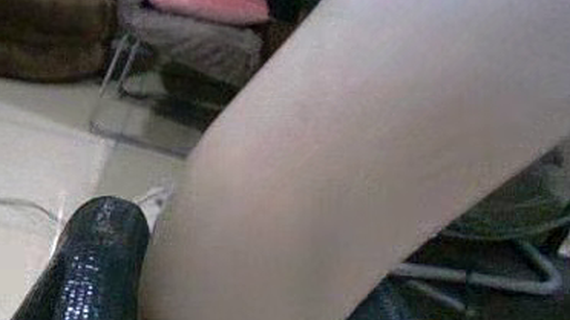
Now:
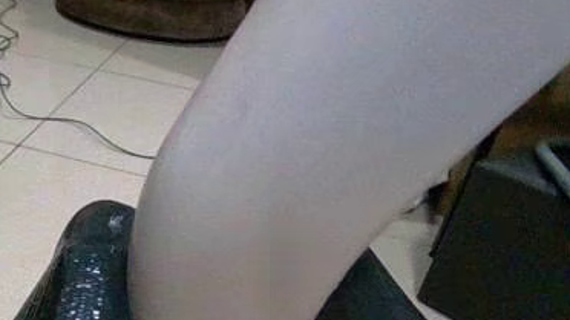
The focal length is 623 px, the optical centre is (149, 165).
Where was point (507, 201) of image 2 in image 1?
hidden
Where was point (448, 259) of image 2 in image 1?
hidden
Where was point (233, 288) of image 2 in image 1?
moved
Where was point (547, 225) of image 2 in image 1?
hidden
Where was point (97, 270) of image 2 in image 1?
on the gripper
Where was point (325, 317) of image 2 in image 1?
on the gripper
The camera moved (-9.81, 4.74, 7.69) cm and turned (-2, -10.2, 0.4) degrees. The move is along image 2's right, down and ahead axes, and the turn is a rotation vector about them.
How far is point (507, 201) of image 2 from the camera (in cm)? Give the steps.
Same point in image 1: hidden, so can't triangulate
Estimated depth ~ 92.0 cm
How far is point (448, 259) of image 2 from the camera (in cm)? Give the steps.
Same point in image 1: hidden, so can't triangulate
Estimated depth ~ 101.5 cm
